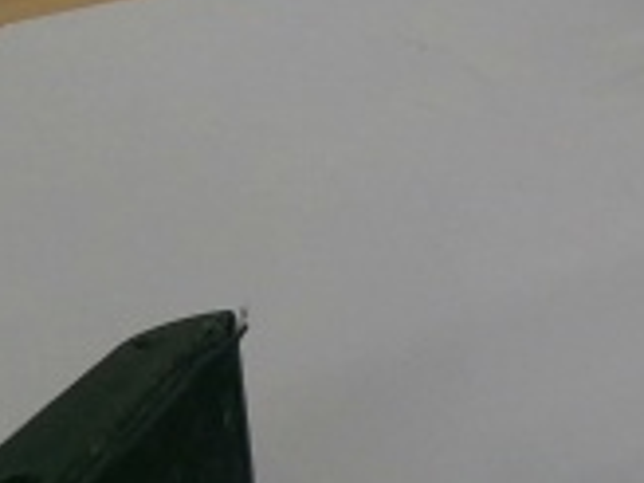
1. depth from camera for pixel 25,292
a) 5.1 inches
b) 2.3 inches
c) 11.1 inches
c
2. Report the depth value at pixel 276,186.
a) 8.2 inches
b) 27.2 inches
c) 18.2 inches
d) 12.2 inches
d
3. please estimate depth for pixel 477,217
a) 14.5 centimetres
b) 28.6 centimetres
b
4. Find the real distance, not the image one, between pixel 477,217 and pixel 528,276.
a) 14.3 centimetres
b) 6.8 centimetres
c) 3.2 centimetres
c
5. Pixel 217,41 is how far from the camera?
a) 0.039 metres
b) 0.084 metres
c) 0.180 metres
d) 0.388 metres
d
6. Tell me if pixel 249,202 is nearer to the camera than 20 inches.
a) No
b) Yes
b
